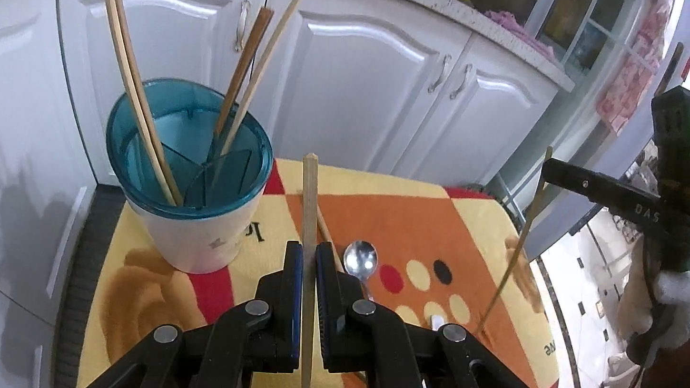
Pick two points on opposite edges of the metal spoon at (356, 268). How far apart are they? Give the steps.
Real span ≈ 3.4 cm
Edge pixels: (343, 266), (375, 271)
Span in the image = √((375 - 343)² + (271 - 266)²) = 32 px
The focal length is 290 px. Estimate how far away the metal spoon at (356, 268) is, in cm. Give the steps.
Distance = focal length · real span / span in the image = 290 · 3.4 / 32 = 30.8 cm
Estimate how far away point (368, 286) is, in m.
0.29
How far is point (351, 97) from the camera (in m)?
0.64
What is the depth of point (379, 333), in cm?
6.8
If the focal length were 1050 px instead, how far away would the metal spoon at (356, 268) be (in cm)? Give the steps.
Distance = focal length · real span / span in the image = 1050 · 3.4 / 32 = 111.6 cm
